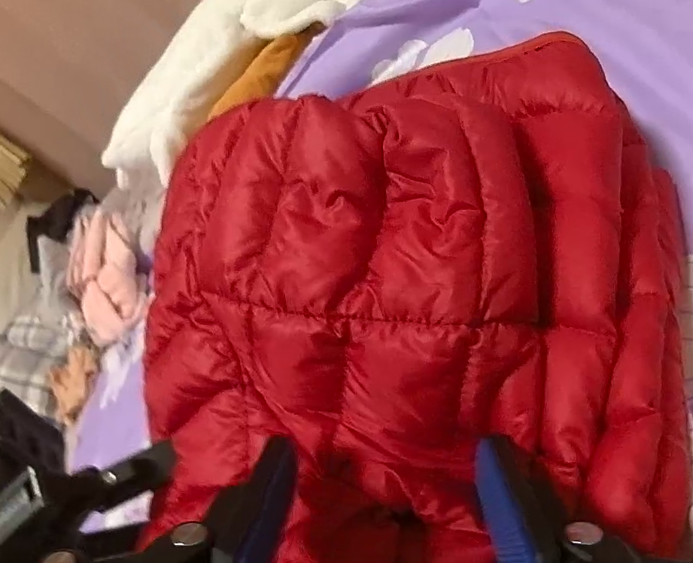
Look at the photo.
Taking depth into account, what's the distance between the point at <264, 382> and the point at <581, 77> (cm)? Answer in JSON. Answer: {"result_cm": 13.8}
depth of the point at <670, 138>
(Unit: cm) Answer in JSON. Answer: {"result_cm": 17.3}
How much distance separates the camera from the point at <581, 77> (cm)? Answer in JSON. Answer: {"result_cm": 13.0}
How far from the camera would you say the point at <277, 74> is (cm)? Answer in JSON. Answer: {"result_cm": 56.4}
